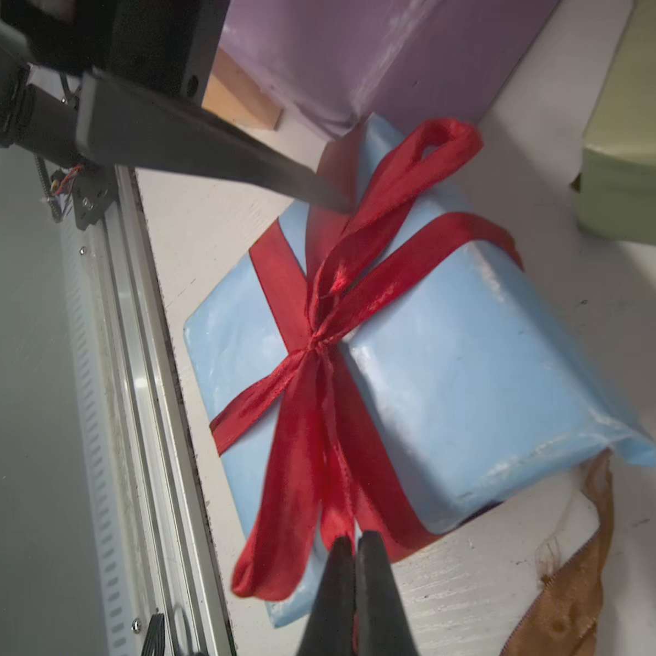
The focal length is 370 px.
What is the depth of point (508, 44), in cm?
18.1
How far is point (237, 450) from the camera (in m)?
0.16
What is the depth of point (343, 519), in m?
0.12
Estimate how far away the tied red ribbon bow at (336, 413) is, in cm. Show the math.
Actual size ≈ 16.2 cm
Edges: (278, 599), (429, 121)
Size in the image = sqrt((429 - 278)^2 + (599 - 121)^2) = 501 px
Distance from the camera = focal length * actual size / size in the image = 370 * 16.2 / 501 = 12.0 cm
